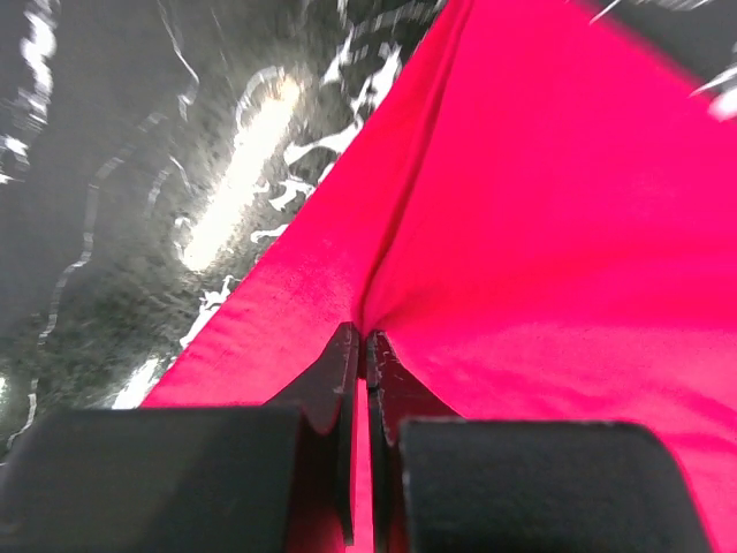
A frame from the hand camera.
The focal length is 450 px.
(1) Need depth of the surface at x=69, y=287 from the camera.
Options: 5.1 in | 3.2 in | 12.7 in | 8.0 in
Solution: 8.0 in
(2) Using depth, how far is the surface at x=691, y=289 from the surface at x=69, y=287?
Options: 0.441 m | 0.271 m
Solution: 0.271 m
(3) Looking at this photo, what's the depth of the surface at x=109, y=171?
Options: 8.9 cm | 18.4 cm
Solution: 18.4 cm
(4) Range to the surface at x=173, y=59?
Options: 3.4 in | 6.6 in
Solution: 6.6 in
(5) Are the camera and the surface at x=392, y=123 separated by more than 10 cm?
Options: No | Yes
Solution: Yes
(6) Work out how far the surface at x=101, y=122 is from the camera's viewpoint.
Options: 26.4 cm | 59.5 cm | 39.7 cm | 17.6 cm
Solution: 17.6 cm
